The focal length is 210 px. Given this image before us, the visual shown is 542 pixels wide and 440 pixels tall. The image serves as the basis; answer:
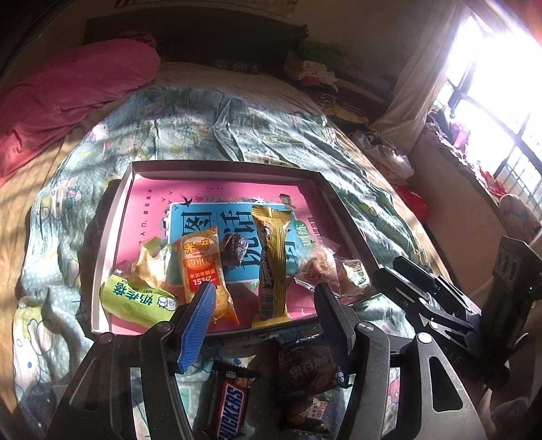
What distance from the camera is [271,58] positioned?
1394mm

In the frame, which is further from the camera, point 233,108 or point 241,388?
point 233,108

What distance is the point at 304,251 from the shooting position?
238 mm

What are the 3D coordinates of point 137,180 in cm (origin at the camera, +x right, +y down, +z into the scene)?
(-17.8, -7.1, 24.4)

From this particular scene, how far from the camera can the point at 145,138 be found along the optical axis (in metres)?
0.320

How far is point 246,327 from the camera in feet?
0.583

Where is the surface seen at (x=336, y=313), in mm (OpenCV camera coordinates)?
(31, 36, 84)

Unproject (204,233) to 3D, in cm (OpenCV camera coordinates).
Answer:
(-6.2, 0.1, 20.1)

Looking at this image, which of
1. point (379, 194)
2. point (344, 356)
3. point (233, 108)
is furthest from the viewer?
point (233, 108)

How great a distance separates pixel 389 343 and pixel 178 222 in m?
0.235

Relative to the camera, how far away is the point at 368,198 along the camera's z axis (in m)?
0.411

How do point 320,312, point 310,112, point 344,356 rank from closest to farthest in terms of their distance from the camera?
point 344,356
point 320,312
point 310,112

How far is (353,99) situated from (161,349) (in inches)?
75.11

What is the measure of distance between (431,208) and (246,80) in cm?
159.0

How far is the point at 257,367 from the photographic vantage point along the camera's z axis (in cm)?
16.1

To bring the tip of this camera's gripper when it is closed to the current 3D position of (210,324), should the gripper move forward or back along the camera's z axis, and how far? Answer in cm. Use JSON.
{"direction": "forward", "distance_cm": 2.7}

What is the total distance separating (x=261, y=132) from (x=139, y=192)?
1.167ft

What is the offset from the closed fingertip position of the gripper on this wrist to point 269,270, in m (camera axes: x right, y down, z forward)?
(0.003, -0.002, 0.045)

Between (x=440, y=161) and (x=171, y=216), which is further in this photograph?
(x=440, y=161)

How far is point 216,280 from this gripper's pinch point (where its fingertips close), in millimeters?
57

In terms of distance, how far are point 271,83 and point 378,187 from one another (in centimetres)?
114.6

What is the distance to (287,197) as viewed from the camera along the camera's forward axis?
1.041ft

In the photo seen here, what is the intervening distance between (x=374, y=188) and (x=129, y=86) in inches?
34.26

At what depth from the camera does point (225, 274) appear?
0.208 m

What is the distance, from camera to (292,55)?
52.67 inches

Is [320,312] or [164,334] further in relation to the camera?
[320,312]

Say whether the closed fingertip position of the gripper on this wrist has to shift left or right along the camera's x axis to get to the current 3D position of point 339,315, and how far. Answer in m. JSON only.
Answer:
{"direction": "right", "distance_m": 0.032}
